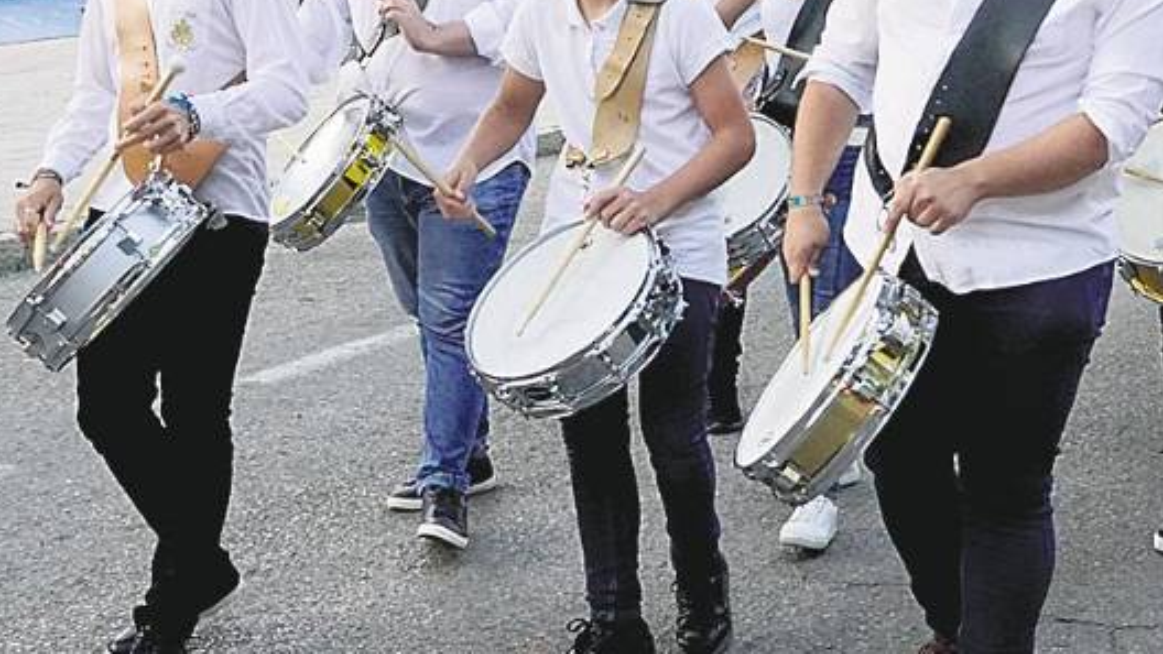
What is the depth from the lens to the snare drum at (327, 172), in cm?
466.4
